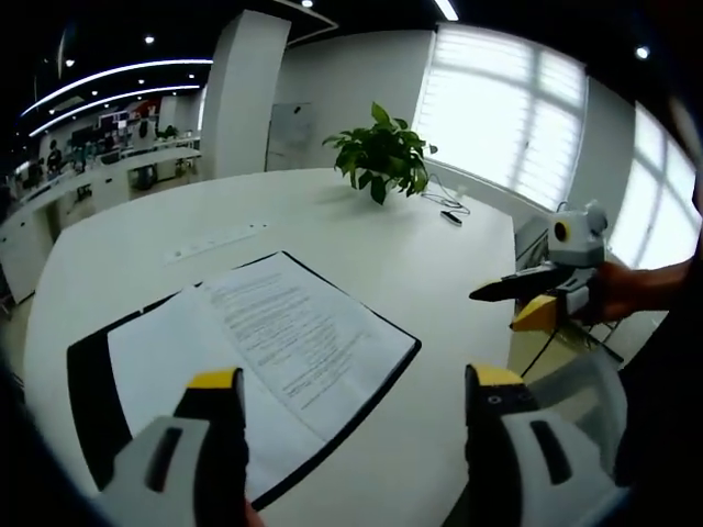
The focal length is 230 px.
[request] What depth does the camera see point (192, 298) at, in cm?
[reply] 28.9cm
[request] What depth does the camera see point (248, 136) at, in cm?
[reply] 232.9cm
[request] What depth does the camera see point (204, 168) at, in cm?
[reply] 229.8cm
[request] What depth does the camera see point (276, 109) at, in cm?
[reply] 285.2cm
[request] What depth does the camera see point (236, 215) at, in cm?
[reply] 57.6cm
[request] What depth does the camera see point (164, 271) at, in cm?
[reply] 32.7cm
